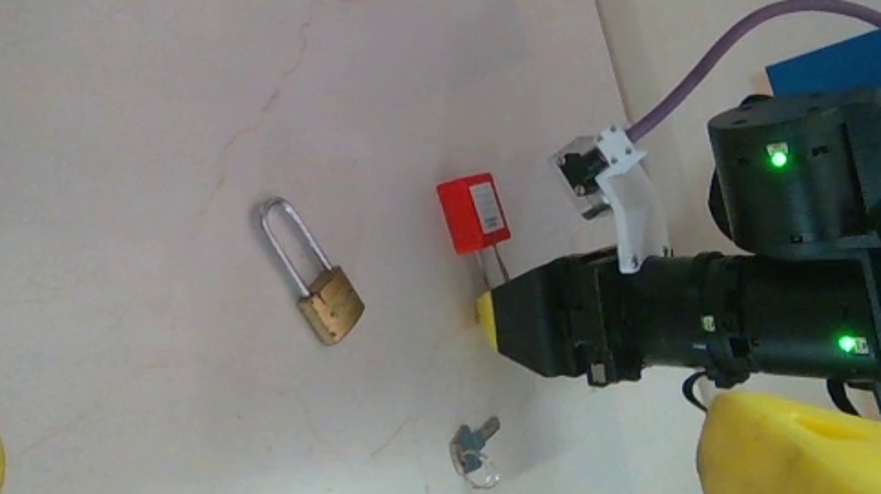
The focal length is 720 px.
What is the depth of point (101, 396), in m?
0.253
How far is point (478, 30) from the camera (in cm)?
55.7
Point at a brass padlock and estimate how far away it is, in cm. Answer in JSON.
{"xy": [329, 303], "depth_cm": 33.4}
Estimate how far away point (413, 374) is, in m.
0.380
